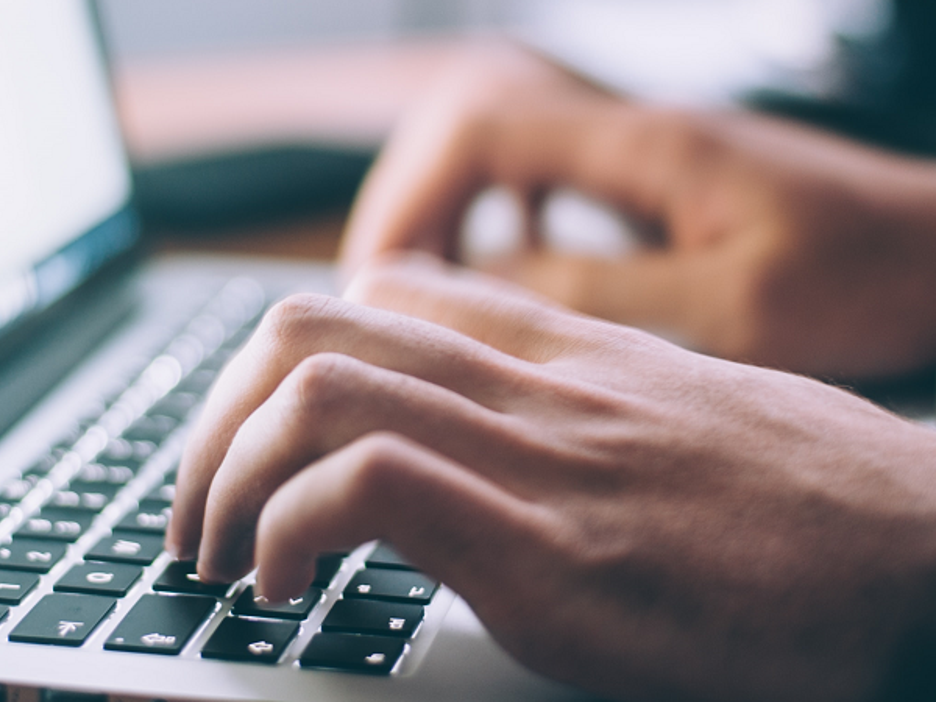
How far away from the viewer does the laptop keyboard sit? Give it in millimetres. 280 mm
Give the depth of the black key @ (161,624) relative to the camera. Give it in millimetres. 255 mm
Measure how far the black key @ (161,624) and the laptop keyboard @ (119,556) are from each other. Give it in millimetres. 30 mm
